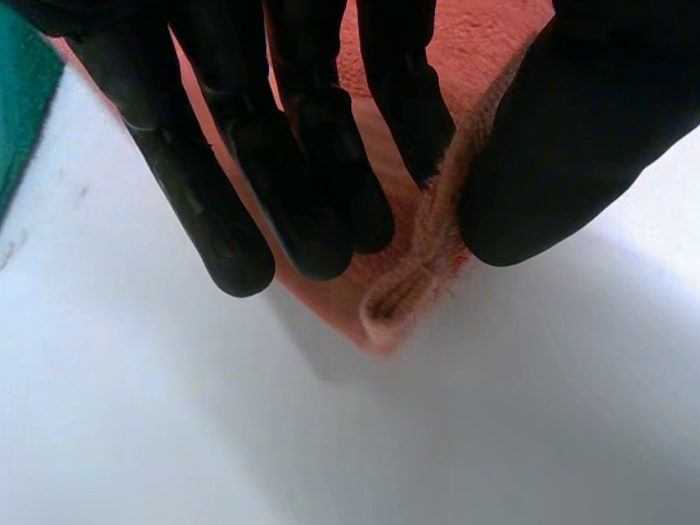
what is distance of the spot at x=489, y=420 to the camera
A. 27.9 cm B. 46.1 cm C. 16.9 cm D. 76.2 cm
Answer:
C.
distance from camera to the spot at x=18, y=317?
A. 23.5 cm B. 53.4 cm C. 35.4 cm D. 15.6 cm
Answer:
A.
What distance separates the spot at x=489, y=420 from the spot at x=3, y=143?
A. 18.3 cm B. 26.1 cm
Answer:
B.
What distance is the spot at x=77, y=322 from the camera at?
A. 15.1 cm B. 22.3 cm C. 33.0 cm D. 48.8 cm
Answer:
B.
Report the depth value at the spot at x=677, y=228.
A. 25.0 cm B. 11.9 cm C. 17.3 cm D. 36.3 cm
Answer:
C.
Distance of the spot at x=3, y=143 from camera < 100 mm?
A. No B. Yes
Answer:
A.
